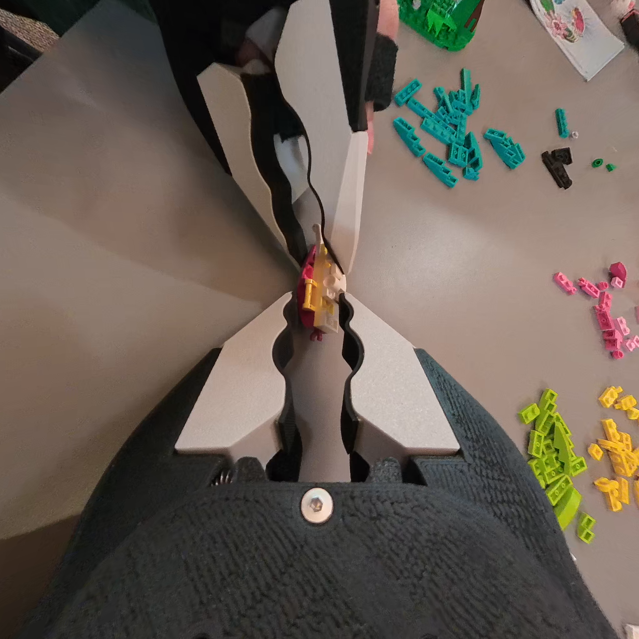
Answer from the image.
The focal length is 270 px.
greater camera distance (the spot at pixel (294, 499), the spot at pixel (300, 186)) ... spot at pixel (300, 186)
the spot at pixel (219, 505) camera range (cm) ... 5
the spot at pixel (491, 428) depth from viewpoint (cm) ... 7
depth order the spot at pixel (169, 183) vs the spot at pixel (234, 32) - farther ... spot at pixel (169, 183)
distance the spot at pixel (219, 505) to the spot at pixel (234, 32) (cm) ... 16
the spot at pixel (185, 390) depth estimate (cm) ... 8
